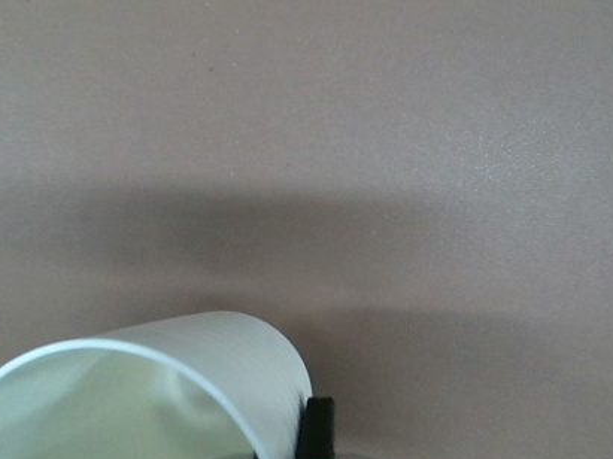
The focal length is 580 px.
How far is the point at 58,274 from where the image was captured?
24.1cm

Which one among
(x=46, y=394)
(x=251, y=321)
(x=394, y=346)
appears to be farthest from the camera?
(x=394, y=346)

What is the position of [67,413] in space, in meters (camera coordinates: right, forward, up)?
(-0.065, 0.162, -0.050)

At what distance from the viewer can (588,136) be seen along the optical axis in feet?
0.69

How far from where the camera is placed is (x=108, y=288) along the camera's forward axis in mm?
238

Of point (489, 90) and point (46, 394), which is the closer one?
point (46, 394)

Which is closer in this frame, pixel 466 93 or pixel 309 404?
pixel 309 404

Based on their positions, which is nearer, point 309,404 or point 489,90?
point 309,404

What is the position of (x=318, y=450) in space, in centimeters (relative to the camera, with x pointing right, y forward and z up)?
(0.3, 13.1, -5.0)

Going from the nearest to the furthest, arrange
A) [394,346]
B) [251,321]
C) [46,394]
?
[46,394]
[251,321]
[394,346]

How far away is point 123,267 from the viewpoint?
0.24 meters

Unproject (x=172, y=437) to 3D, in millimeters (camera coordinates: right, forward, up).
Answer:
(-45, 199, -70)

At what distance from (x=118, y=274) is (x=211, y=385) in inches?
5.24

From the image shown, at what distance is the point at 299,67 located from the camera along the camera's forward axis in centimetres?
22.3

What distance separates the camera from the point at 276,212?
228 mm

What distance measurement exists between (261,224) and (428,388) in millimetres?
91

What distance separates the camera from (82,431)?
16.7cm

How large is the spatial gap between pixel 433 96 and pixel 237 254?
9.8 cm

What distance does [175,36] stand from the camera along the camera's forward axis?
0.753 feet

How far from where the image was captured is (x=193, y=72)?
229 mm

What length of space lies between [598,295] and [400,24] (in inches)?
5.03

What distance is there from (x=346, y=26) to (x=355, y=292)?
103 millimetres

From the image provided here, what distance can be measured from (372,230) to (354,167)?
0.083 feet
